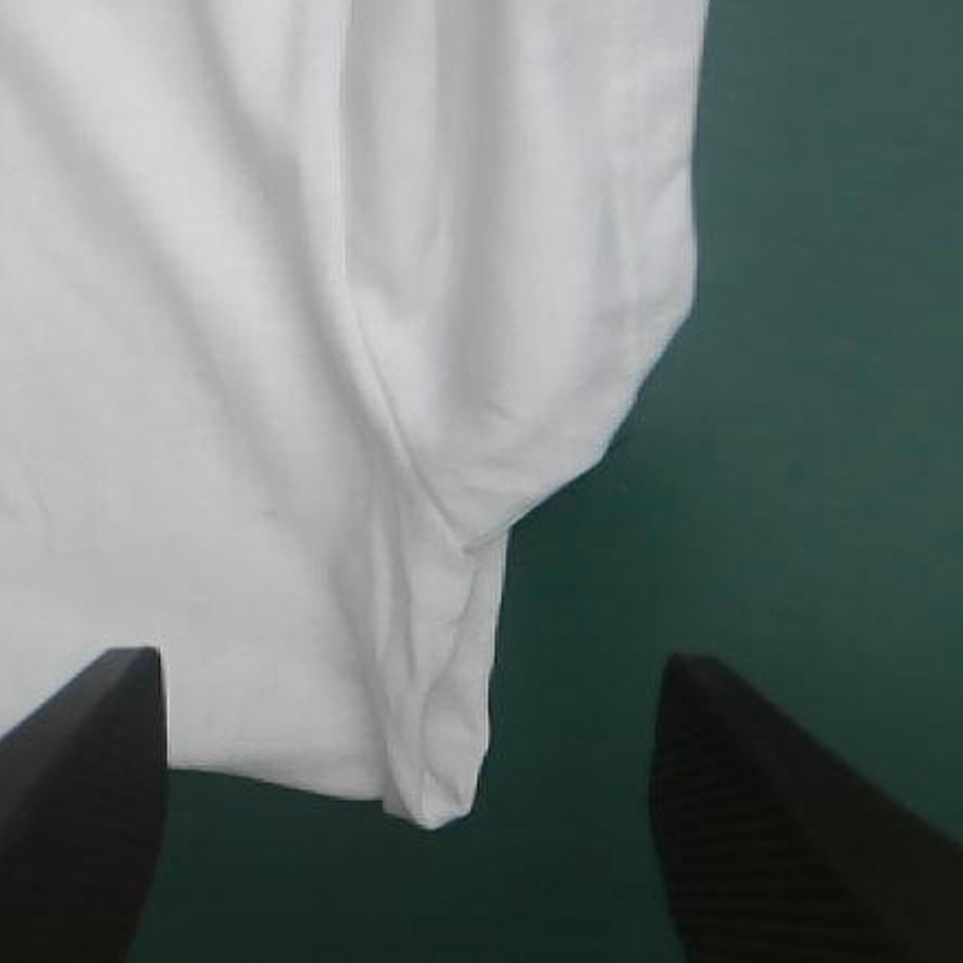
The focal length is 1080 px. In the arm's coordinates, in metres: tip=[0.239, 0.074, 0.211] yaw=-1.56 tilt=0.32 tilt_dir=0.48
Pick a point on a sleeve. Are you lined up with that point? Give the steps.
Sleeve: pixel (519, 100)
Going straight down, the gripper lands at: (483, 542)
Offset right in the image ≈ 0.006 m
Offset up in the image ≈ 0.096 m
Image right, in the arm's axes = (cos(yaw), sin(yaw)) = (cos(-1.56), sin(-1.56)) = (0.011, -1.000)
Image up, in the arm's axes = (-sin(yaw), cos(yaw)) = (1.000, 0.011)
Move = offset right · image right + offset up · image up = 0.006 · (0.011, -1.000) + 0.096 · (1.000, 0.011) = (0.096, -0.005) m
Target = tip + move = (0.239, 0.074) + (0.096, -0.005) = (0.335, 0.069) m
Length of the move = √(0.096² + (-0.005)²) = 0.096 m
Lined up (within 0.02 m)? 0.096 ≥ 0.02, so no
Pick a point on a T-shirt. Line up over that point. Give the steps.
T-shirt: pixel (176, 308)
Going straight down, the gripper lands at: (483, 542)
Offset right in the image ≈ -0.070 m
Offset up in the image ≈ 0.052 m
Image right, in the arm's axes = (cos(yaw), sin(yaw)) = (cos(-1.56), sin(-1.56)) = (0.011, -1.000)
Image up, in the arm's axes = (-sin(yaw), cos(yaw)) = (1.000, 0.011)
Move = offset right · image right + offset up · image up = -0.070 · (0.011, -1.000) + 0.052 · (1.000, 0.011) = (0.051, 0.071) m
Target = tip + move = (0.239, 0.074) + (0.051, 0.071) = (0.290, 0.145) m
Length of the move = √(0.051² + 0.071²) = 0.087 m
Lined up before moving (within 0.02 m)? 0.087 ≥ 0.02, so no
